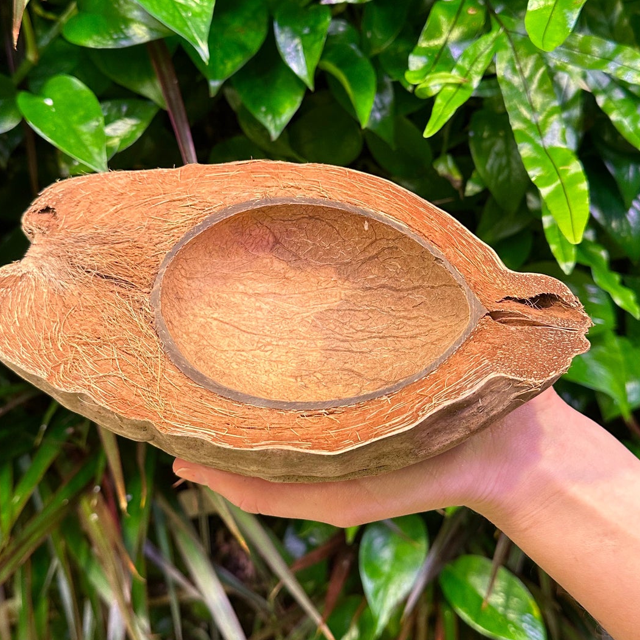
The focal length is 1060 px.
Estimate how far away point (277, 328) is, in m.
0.565
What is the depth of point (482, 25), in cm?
57.7
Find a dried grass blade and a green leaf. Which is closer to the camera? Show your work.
Dried grass blade: at (220, 608), depth ≈ 63.0 cm
Green leaf: at (541, 135), depth ≈ 55.6 cm
Comparison: 55.6 < 63.0
Closer: green leaf
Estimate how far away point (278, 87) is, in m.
0.584
